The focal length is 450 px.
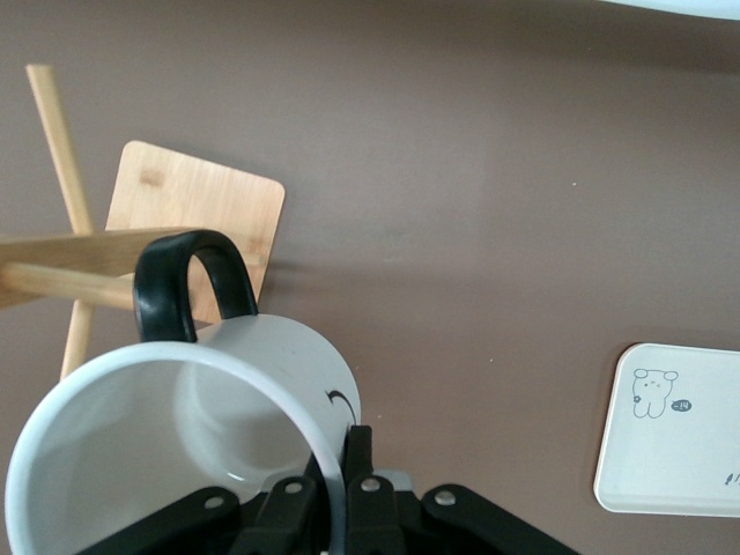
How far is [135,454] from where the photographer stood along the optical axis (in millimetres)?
179

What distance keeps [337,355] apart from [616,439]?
49.6 cm

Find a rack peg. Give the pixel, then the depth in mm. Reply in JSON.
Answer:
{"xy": [58, 250], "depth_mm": 209}

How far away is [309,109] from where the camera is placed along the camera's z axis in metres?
0.458

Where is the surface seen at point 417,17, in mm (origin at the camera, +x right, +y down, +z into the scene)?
(46, -273, 459)

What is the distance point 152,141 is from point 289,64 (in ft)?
0.519

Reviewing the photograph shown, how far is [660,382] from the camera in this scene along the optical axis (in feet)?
1.796

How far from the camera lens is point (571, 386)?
536mm

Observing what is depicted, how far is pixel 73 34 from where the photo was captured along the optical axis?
0.423 meters

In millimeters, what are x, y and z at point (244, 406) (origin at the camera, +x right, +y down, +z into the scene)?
(-61, 59, 211)

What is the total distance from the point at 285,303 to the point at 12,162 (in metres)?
0.296

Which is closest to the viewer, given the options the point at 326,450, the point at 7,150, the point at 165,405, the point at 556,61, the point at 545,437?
the point at 326,450

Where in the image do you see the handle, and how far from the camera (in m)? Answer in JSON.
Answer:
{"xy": [180, 279], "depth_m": 0.136}

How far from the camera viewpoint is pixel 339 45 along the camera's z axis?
453mm

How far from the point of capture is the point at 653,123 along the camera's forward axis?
50.5 cm

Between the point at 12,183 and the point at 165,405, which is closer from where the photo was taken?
the point at 165,405

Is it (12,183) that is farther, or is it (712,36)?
(712,36)

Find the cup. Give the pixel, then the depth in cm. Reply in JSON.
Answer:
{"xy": [232, 393], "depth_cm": 21.0}

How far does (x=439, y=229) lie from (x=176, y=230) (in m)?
0.266

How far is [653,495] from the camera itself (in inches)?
22.33
